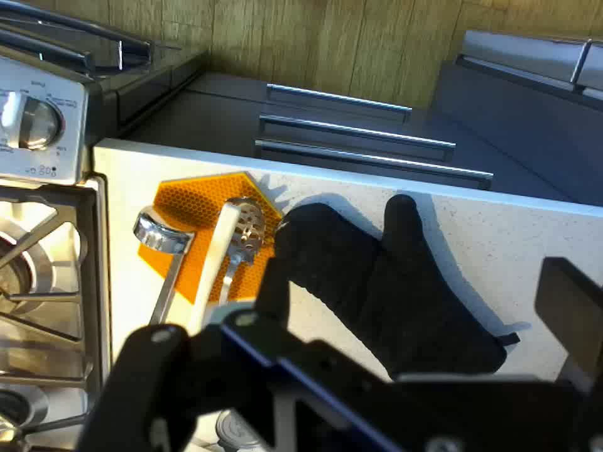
Need depth of pixel (110, 353) from the camera. In inches, please. Digits only.
24.7

How far from the camera would you say pixel (133, 301) is? In inches, please. Digits only.
23.5

In this picture, how far from the camera is pixel (204, 81)? In inches, please. Digits only.
44.4

What's the depth of pixel (42, 56) in this frame? In inches, please. Digits only.
23.1

From this vantage point, how far off is pixel (110, 420)? In inches, please. Digits only.
3.4

